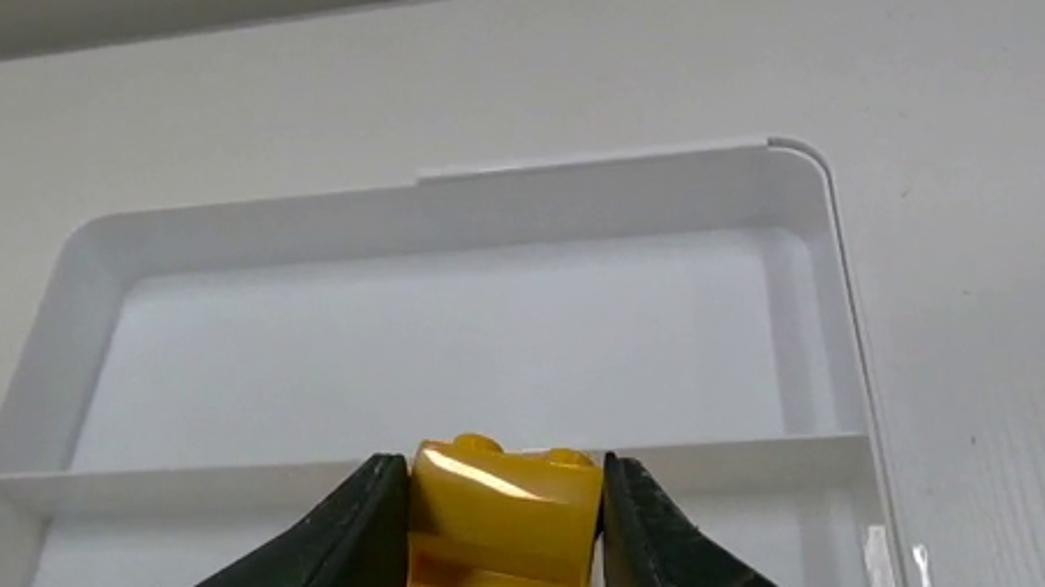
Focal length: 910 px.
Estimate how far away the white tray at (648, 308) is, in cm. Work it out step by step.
Real span ≈ 27.0 cm
Edges: (1, 417), (861, 382)
Span in the image = sqrt((861 - 1)^2 + (417 - 382)^2) = 861 px
Distance from the camera = focal length * real span / span in the image = 910 * 27.0 / 861 = 28.5 cm
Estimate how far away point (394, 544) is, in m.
0.131
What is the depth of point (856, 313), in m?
0.287
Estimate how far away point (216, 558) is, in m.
0.281
